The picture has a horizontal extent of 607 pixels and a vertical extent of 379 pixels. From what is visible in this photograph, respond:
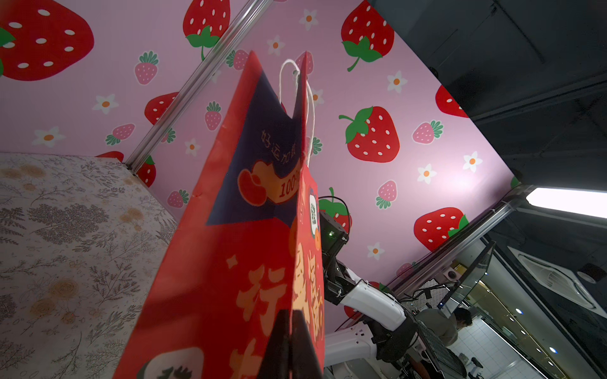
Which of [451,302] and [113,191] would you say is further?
[113,191]

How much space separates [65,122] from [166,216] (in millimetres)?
334

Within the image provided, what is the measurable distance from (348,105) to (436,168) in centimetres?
34.0

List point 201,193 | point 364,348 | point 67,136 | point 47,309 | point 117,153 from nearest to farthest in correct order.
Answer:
point 201,193
point 47,309
point 364,348
point 67,136
point 117,153

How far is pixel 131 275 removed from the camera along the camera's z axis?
49.2cm

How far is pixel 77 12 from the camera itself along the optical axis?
39.7cm

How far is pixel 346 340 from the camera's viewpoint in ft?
1.706

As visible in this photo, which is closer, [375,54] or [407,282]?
[375,54]

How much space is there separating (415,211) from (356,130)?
1.055 ft

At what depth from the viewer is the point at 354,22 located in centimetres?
65.9

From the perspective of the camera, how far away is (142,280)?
502mm

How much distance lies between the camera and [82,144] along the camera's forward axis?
1.965 ft

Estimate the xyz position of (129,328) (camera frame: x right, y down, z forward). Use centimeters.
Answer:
(-32.8, 24.4, 41.7)

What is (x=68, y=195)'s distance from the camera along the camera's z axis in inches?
20.11

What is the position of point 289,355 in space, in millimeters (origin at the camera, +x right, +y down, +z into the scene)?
(-2, 47, 67)

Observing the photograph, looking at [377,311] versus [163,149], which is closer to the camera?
[377,311]

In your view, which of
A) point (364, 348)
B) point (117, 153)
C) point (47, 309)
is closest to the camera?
point (47, 309)

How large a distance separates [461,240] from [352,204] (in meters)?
0.361

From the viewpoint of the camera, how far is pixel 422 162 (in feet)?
2.240

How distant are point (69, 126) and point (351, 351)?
875mm

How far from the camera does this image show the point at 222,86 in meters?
0.740

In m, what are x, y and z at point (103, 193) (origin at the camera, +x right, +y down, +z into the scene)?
(-0.540, -0.010, 0.594)

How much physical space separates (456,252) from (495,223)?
0.472 ft
